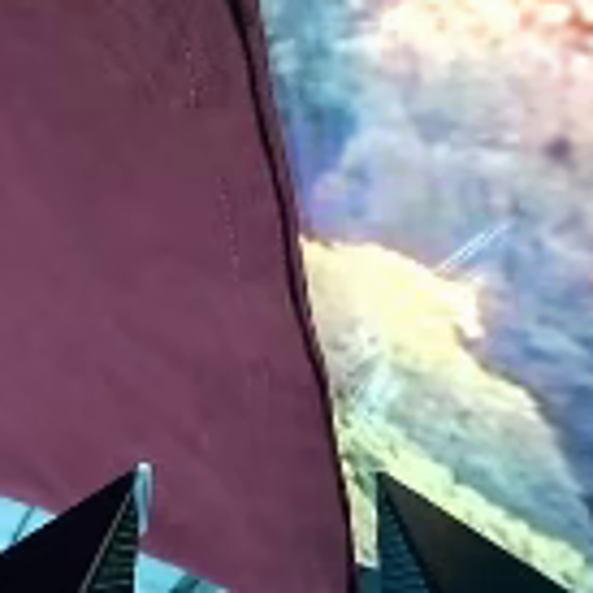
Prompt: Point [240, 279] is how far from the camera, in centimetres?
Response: 22 cm.

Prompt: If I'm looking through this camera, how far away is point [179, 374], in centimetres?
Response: 25 cm.

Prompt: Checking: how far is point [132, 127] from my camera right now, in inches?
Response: 9 in.

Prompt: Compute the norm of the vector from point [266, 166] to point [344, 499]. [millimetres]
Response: 80 mm.

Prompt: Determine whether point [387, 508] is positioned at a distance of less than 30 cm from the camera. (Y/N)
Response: Y.

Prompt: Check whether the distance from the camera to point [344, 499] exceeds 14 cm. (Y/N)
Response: Y.

